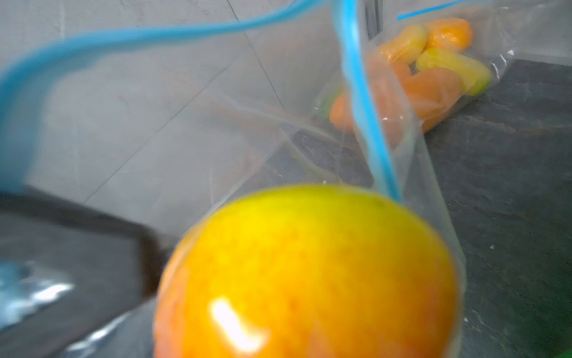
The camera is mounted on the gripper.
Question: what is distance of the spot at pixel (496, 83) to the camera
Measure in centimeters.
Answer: 30.2

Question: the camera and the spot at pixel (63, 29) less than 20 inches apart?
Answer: Yes

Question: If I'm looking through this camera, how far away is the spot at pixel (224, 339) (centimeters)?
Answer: 6.0

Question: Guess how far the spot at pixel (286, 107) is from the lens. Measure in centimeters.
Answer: 49.3

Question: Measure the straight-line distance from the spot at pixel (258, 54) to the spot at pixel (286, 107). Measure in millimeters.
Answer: 128

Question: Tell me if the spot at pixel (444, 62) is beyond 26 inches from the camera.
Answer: No

